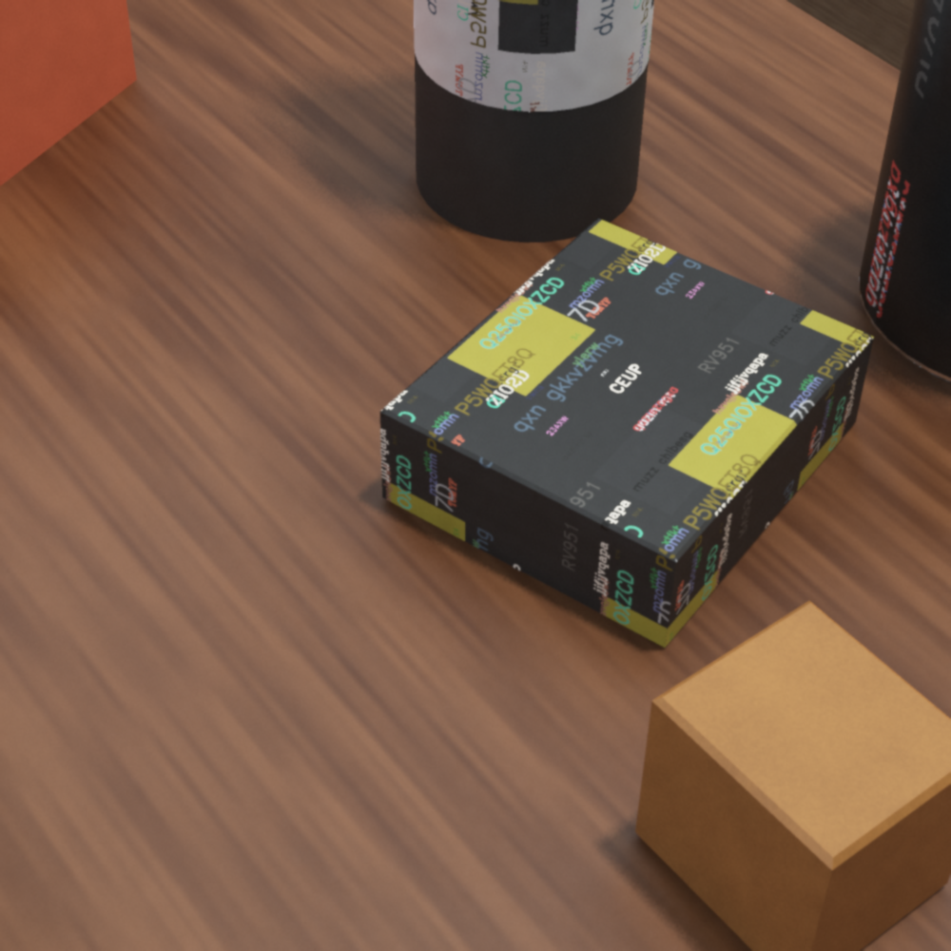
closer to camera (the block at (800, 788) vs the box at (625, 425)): the block
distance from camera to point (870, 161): 51 centimeters
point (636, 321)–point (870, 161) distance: 13 centimeters
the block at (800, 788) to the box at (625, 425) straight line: 11 centimeters
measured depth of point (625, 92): 46 centimeters
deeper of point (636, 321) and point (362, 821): point (636, 321)
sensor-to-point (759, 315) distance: 42 centimeters
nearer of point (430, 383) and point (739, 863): point (739, 863)
